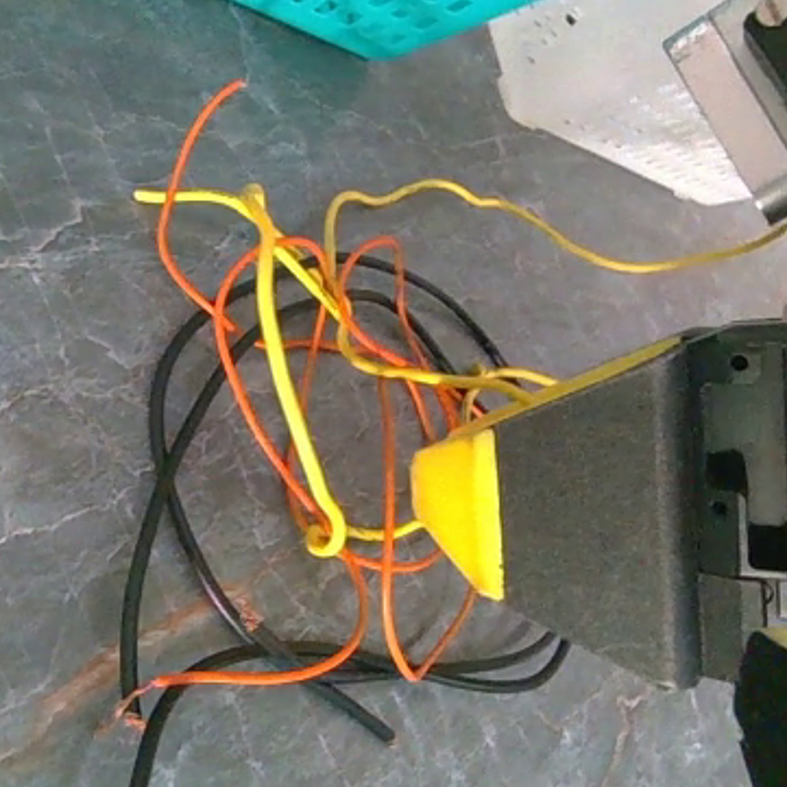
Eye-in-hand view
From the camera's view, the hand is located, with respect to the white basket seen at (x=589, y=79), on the left.
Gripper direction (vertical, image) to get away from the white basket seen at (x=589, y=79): down.
